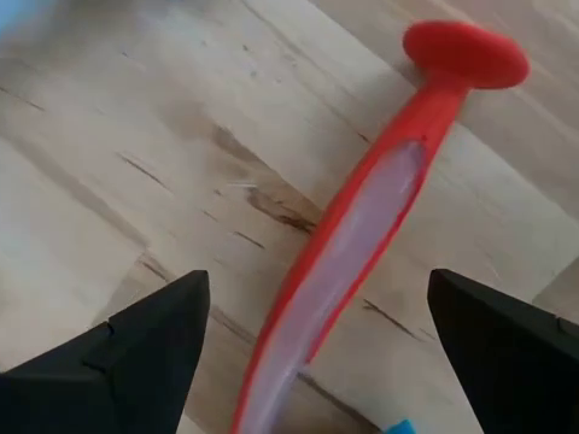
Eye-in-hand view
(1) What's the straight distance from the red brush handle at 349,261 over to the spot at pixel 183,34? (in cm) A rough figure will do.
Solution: approximately 8 cm
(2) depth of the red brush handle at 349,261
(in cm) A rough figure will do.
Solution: approximately 9 cm
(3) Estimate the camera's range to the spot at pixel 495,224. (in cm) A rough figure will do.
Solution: approximately 11 cm
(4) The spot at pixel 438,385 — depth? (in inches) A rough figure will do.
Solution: approximately 5 in
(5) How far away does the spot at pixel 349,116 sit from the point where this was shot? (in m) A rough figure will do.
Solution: approximately 0.11 m
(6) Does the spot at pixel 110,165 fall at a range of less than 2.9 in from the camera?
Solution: no
